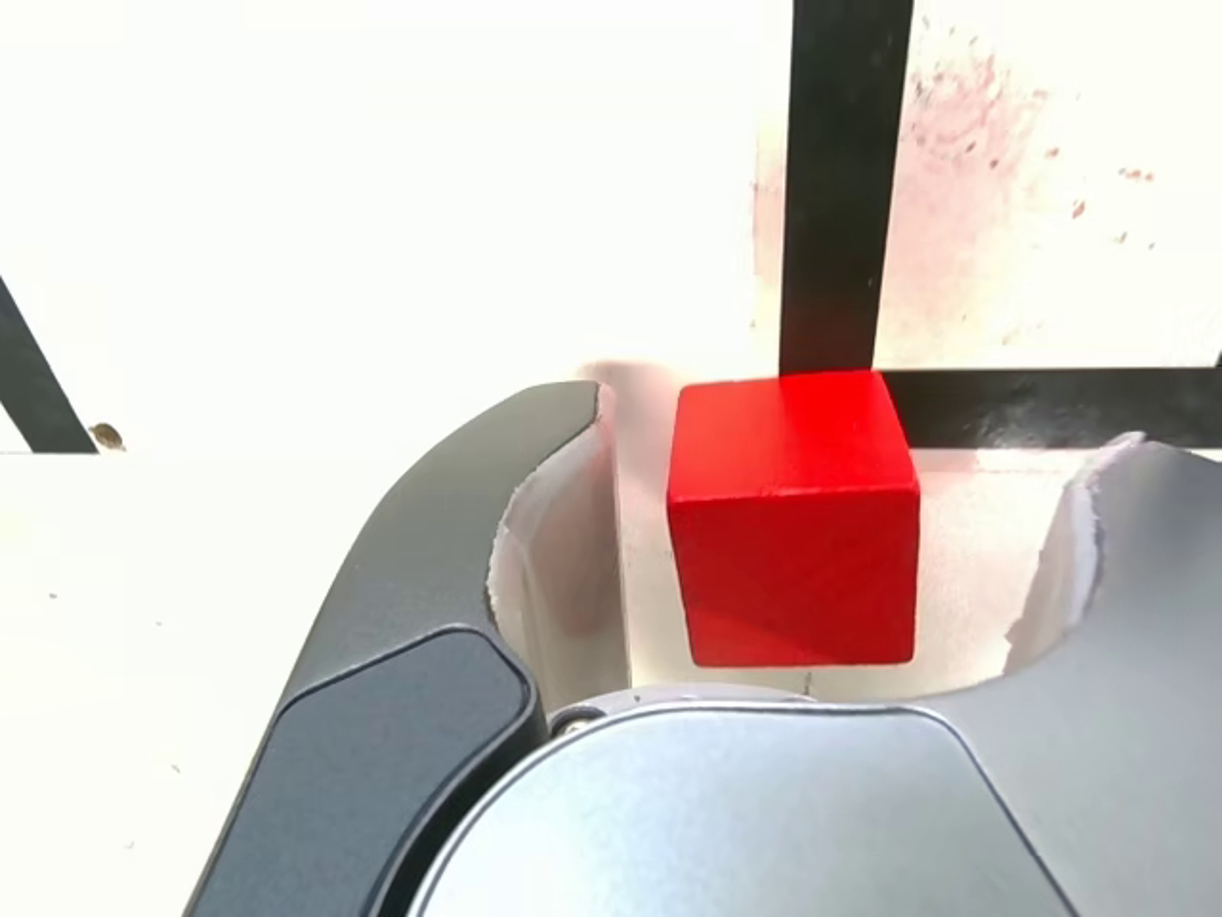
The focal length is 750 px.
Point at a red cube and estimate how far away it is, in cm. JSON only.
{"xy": [791, 495], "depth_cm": 11.8}
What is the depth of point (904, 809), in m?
0.052
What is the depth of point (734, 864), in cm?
5.0
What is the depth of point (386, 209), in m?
0.143
